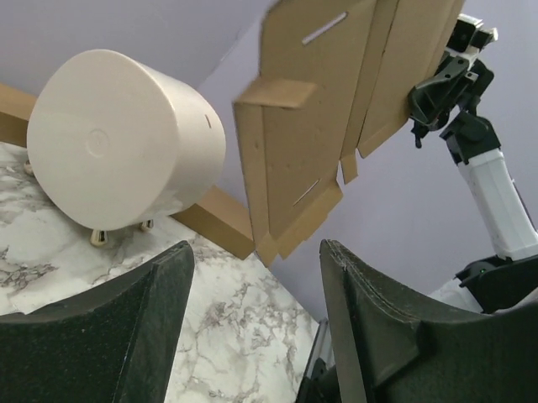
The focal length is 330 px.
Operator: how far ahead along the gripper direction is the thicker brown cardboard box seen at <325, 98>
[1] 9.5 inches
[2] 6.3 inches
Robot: 2
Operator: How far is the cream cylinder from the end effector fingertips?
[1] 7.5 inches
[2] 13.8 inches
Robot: 2
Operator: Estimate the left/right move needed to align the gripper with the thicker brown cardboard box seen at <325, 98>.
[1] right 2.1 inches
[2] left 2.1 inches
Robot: 1
